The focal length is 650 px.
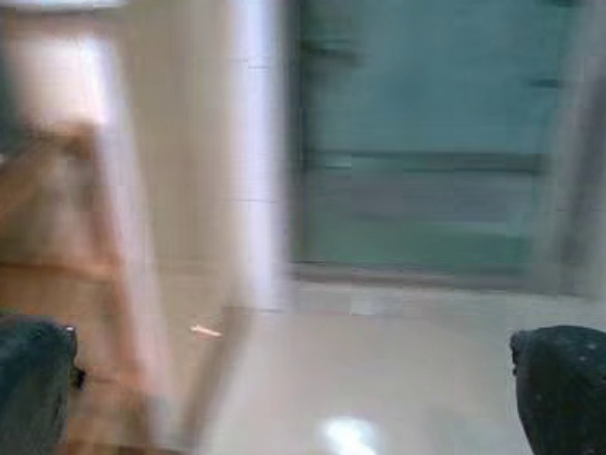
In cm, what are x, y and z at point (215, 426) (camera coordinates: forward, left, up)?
(109.4, 15.0, -34.1)

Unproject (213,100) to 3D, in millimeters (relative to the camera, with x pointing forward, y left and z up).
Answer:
(1018, 138, 193)

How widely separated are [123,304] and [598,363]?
785mm

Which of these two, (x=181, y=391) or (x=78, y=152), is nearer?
(x=78, y=152)

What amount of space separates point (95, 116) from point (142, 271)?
208mm

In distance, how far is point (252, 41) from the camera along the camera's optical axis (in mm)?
1109

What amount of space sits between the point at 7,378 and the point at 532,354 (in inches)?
2.91

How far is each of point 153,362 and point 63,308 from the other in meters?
0.171

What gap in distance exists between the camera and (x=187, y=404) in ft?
3.282

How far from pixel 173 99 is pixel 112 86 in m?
0.163

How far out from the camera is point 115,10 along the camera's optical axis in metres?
0.687

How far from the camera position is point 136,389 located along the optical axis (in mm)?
871

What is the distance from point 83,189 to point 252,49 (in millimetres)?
480

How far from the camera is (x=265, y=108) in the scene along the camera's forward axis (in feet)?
3.793

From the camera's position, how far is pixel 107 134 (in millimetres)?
730

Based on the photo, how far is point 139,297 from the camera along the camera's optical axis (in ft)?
2.732

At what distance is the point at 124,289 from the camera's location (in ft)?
2.674

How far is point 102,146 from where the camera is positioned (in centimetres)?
73.4

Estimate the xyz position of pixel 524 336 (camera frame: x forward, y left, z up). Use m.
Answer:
(0.110, -0.036, -0.018)
